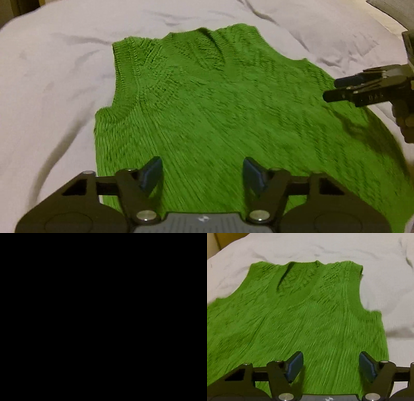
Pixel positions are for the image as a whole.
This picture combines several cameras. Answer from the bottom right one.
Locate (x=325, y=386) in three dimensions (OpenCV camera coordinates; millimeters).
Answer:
(15, 77, 147)

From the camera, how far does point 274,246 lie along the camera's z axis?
530mm

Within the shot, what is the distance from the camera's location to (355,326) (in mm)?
194

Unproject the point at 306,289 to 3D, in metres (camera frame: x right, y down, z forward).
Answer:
(-0.007, -0.053, 0.279)

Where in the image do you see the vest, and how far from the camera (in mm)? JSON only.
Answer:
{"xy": [291, 314], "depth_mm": 237}

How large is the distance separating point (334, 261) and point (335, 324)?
0.771 feet

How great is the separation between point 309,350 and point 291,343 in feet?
0.092

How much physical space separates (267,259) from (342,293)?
1.099 feet

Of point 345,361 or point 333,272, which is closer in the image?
point 345,361

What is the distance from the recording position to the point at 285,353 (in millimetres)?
186

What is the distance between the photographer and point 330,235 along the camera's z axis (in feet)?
1.775

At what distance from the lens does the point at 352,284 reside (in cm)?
26.7

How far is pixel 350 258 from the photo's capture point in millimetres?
371

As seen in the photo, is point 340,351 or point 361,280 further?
point 361,280

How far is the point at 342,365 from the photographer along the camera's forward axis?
0.159 meters

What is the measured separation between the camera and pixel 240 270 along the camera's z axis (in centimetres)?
43.9

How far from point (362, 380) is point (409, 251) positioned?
41.5cm

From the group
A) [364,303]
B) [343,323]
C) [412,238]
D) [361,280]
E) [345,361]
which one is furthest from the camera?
[412,238]
